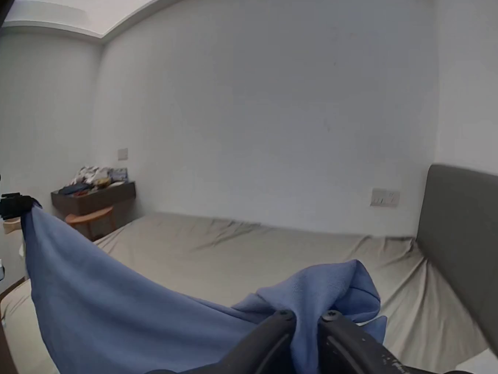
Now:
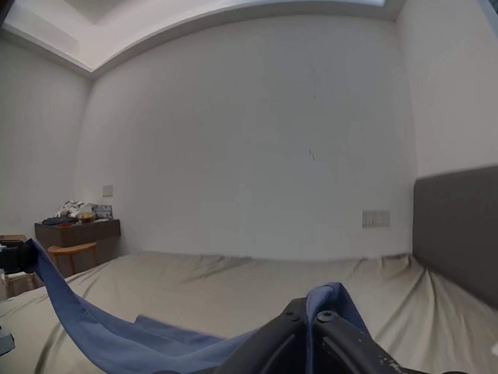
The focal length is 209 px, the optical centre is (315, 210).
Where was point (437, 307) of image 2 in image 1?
[423, 304]
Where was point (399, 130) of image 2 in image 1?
[422, 111]
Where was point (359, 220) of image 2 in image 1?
[368, 198]
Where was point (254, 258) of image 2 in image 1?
[263, 223]
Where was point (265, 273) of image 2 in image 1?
[272, 242]
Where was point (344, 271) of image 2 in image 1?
[346, 247]
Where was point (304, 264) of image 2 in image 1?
[310, 235]
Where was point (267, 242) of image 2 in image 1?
[277, 210]
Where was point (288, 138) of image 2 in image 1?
[305, 108]
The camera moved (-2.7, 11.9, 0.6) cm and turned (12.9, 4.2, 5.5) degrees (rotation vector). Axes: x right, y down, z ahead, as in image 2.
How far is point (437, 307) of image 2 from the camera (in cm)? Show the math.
Same point in image 1: (423, 304)
Lens distortion: too large to triangulate
Depth by eye ≈ 59.1 cm
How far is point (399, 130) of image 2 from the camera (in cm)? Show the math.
Same point in image 1: (422, 111)
Lens distortion: too large to triangulate
Depth by eye ≈ 121.2 cm
